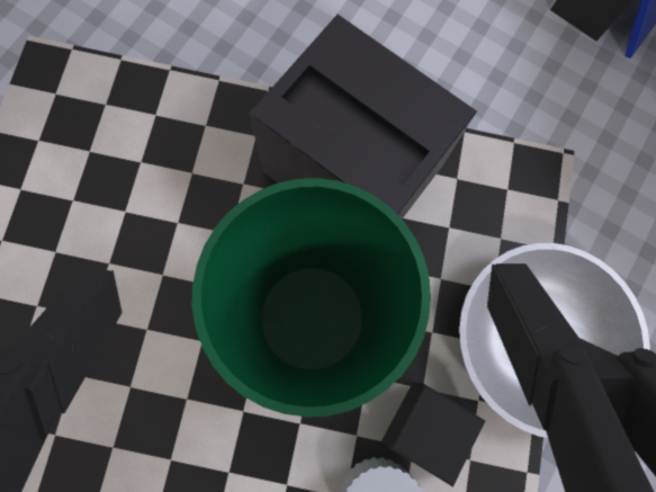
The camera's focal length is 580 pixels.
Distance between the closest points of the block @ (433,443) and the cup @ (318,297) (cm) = 3
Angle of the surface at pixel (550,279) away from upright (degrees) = 52
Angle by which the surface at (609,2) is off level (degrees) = 90
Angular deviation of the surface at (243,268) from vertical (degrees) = 7
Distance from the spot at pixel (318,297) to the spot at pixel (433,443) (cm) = 9
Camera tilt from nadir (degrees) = 12
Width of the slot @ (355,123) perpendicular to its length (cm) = 2
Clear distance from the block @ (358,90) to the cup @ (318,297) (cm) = 1
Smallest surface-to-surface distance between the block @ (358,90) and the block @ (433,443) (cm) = 7
